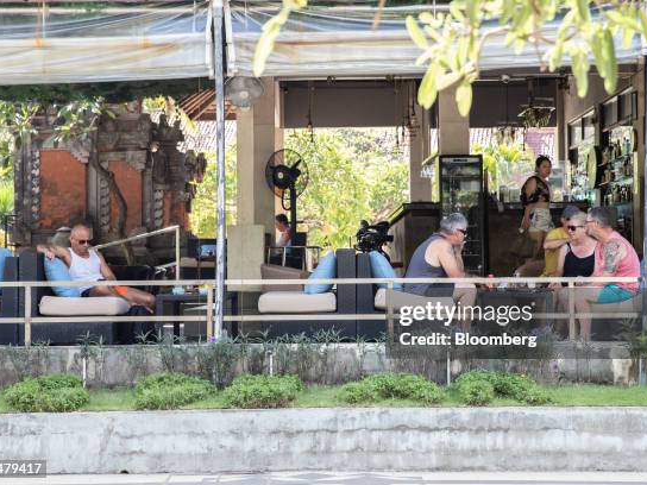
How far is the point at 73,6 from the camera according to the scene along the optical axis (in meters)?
14.5

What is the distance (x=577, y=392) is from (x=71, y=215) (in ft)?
41.2

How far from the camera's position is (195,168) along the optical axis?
87.2ft

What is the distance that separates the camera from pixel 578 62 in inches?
222

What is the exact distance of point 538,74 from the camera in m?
28.3

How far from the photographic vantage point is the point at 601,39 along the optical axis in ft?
17.9

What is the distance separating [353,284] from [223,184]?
53.0 inches

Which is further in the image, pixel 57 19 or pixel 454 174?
pixel 454 174

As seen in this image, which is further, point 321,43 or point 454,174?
point 454,174

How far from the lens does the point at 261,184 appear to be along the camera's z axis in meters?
26.0

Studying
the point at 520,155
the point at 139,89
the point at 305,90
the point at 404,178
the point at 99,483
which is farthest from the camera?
the point at 404,178

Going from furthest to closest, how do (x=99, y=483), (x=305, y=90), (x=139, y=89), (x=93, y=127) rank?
1. (x=305, y=90)
2. (x=93, y=127)
3. (x=139, y=89)
4. (x=99, y=483)

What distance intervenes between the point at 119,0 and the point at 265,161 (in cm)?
1178

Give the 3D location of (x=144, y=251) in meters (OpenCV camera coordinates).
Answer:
(-2.26, 0.11, 24.16)

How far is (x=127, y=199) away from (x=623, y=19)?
64.0ft

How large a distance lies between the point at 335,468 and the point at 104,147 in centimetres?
1315

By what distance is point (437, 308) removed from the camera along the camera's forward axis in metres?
14.2

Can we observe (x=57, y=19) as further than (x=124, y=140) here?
No

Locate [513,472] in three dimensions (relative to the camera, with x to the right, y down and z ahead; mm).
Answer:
(1173, 1422, 11808)

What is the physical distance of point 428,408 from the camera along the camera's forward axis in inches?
480

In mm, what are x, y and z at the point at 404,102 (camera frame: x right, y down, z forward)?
(1547, -2654, 36280)

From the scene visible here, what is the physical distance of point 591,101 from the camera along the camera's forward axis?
31391 mm

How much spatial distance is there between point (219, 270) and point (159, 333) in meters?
0.77
